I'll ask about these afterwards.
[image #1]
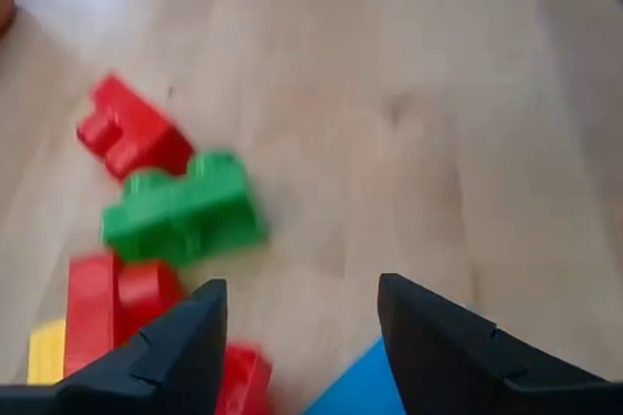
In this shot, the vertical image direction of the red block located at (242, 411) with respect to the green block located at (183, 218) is down.
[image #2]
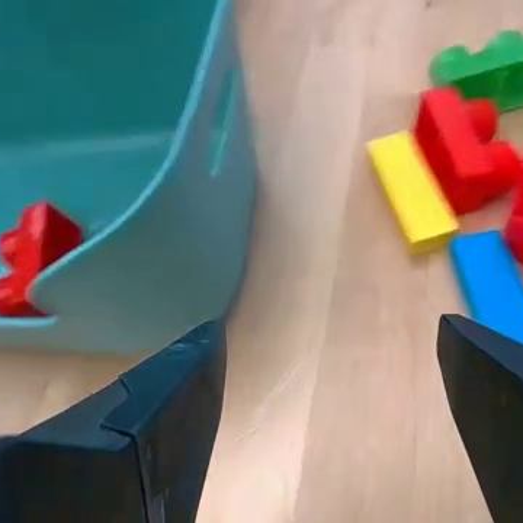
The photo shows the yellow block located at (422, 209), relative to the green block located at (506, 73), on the left.
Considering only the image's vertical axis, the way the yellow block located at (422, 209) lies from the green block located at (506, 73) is down.
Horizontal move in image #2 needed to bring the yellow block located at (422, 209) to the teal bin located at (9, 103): left.
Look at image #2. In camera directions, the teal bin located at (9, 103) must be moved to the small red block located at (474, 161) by 277 mm to the right, 59 mm down and 86 mm back.
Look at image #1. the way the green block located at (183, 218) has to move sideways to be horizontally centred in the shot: right.
